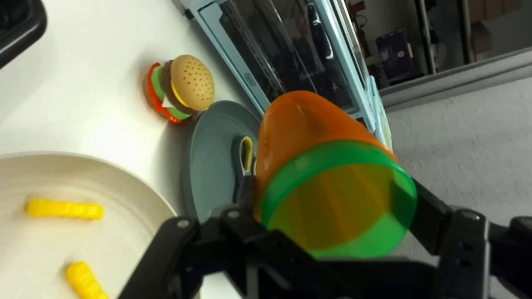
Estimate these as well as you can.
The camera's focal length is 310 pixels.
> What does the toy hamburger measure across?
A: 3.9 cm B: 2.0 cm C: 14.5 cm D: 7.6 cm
D
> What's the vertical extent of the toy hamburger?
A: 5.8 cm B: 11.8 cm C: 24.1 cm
A
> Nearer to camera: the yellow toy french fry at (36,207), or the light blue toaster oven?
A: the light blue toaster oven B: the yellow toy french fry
B
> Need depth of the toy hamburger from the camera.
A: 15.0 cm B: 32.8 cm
B
